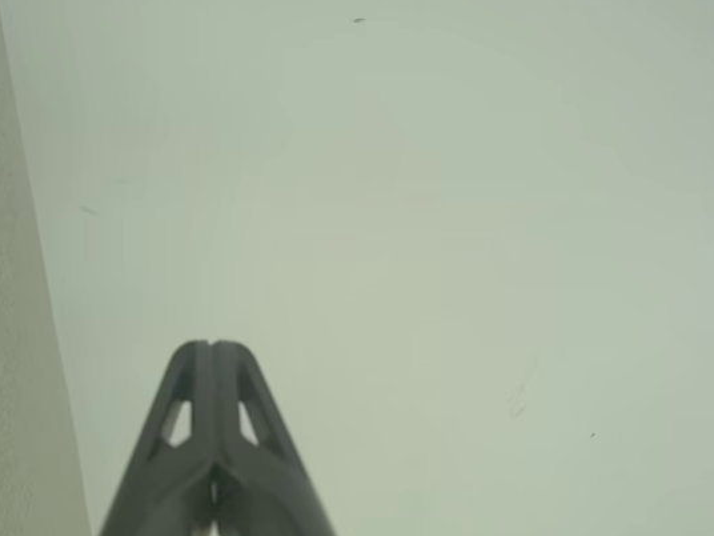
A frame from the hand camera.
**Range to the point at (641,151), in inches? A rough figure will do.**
23 inches

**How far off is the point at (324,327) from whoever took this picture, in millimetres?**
612 millimetres

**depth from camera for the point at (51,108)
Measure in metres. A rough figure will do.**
0.49 metres

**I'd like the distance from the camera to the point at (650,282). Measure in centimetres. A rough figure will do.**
64 centimetres

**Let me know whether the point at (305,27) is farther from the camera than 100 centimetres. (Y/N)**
N

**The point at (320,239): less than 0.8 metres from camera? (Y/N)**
Y

